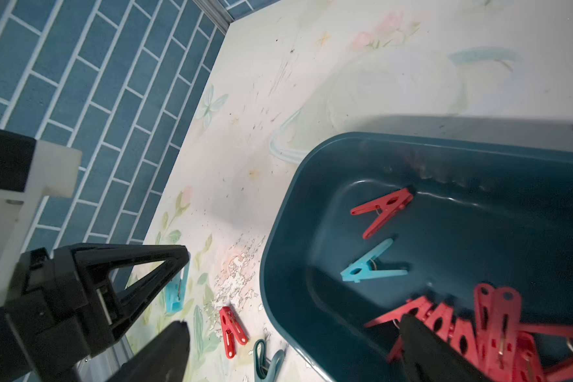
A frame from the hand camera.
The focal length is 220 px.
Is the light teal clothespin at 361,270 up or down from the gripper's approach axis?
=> Down.
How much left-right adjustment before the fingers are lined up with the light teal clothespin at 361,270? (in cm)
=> 6.7 centimeters to the right.
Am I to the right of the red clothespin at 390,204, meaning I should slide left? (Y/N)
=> N.
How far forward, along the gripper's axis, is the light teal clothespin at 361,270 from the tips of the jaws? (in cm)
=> 9.3 centimeters.
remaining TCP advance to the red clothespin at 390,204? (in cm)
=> 12.5 centimeters.
